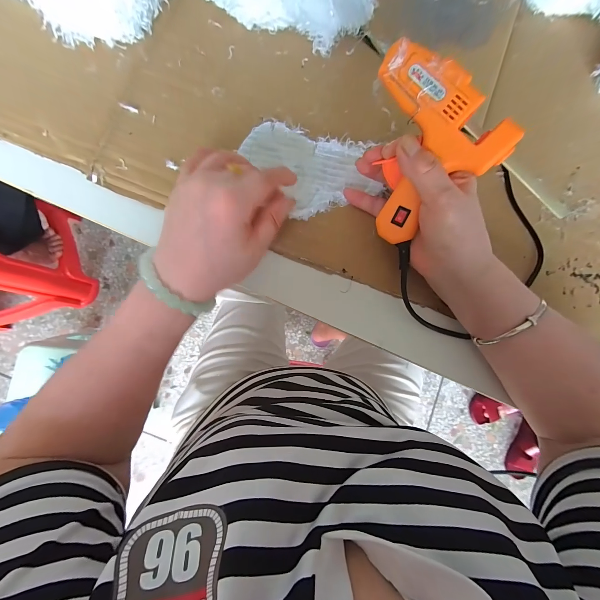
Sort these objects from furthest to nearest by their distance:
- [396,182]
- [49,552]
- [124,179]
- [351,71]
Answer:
[351,71] → [124,179] → [396,182] → [49,552]

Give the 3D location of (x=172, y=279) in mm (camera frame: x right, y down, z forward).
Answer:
(-91, -15, 195)

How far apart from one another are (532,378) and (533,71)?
34.9 cm

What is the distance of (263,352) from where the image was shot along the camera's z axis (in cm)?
46.7

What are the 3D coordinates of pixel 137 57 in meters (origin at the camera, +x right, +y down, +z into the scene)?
(-0.160, -0.238, 0.267)

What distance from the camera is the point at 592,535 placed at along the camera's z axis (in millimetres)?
169

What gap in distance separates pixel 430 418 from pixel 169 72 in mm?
1209

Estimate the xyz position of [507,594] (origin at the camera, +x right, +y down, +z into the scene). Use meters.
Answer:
(0.104, 0.148, 0.136)

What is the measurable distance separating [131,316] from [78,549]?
13.5 centimetres

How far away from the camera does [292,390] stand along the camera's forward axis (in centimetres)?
31.3

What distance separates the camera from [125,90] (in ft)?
0.860

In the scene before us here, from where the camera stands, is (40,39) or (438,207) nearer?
(438,207)

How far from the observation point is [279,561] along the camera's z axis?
0.458 ft

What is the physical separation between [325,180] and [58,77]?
27.3 centimetres

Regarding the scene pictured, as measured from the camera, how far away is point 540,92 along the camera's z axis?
0.312m

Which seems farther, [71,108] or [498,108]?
[498,108]

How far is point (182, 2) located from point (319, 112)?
180 millimetres

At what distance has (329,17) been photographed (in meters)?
0.263

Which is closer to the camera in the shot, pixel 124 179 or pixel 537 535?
pixel 537 535

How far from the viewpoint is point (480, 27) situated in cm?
31.3

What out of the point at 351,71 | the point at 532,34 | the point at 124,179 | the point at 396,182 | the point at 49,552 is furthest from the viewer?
the point at 532,34

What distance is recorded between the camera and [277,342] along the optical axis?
0.490 meters
